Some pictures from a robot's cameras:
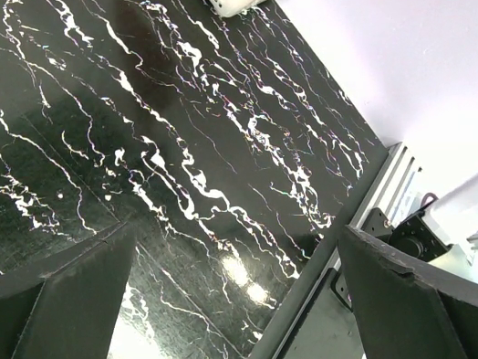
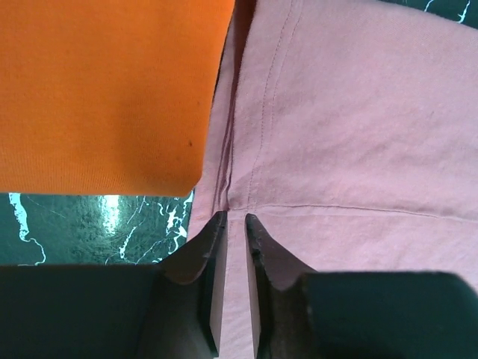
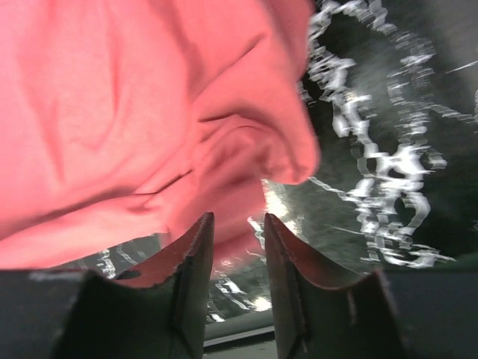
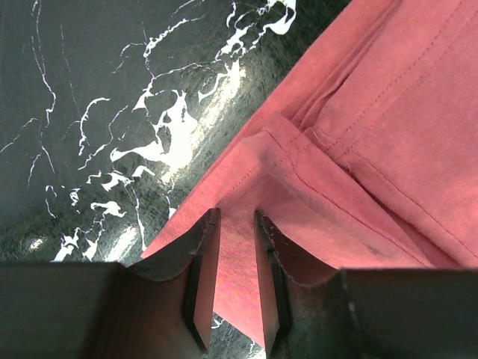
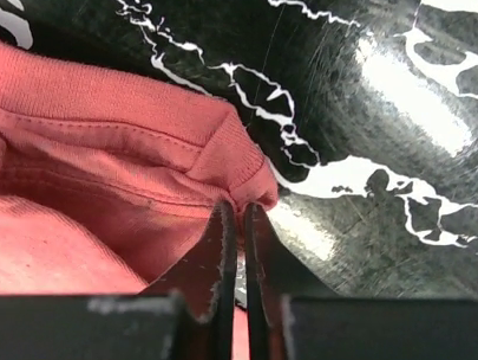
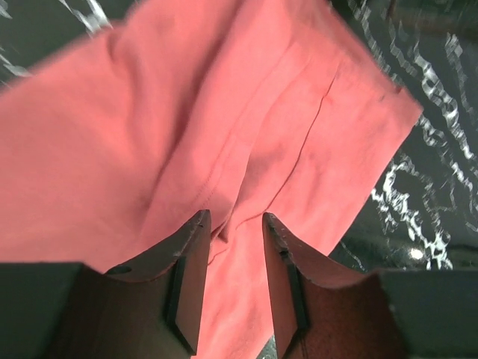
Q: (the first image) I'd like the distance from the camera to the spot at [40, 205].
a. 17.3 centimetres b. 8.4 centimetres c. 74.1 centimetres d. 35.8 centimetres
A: d
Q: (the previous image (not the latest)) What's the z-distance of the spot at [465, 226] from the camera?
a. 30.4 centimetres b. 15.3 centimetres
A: b
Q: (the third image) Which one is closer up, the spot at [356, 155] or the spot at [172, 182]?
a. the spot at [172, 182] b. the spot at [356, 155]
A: b
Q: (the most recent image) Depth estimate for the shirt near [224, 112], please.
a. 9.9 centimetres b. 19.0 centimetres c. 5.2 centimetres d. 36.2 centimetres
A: b
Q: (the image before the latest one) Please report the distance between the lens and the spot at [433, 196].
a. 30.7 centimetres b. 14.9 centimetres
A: b
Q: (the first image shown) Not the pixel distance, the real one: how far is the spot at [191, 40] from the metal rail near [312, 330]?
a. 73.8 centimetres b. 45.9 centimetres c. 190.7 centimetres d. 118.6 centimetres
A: b
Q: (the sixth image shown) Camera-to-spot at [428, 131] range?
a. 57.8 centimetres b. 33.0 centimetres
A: b
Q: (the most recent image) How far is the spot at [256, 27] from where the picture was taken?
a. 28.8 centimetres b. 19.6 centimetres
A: b
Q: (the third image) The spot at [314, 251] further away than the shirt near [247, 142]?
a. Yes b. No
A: b
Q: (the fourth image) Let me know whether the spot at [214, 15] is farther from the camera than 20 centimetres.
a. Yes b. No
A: b
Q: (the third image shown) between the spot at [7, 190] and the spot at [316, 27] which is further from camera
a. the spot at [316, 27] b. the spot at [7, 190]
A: b
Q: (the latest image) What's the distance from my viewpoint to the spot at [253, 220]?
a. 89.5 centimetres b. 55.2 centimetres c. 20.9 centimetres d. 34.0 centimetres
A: c
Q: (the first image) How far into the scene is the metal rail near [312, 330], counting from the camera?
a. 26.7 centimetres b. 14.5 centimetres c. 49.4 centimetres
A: c
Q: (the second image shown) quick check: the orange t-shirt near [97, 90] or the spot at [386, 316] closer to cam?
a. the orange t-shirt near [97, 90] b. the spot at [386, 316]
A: b
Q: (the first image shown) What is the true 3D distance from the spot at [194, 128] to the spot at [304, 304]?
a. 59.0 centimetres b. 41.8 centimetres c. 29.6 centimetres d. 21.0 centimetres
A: c
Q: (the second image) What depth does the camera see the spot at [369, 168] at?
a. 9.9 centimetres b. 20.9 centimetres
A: b
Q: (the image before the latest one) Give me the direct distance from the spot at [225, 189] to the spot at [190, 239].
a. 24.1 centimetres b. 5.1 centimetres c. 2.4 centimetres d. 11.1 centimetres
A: c
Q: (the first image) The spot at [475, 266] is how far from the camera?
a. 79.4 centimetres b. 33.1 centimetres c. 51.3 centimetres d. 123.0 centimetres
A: a
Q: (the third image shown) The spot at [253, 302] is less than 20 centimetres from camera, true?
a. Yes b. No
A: b
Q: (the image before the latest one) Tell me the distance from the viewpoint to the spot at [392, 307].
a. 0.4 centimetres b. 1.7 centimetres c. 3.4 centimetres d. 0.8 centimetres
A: c
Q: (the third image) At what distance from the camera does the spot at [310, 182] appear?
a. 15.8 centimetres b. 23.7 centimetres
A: b
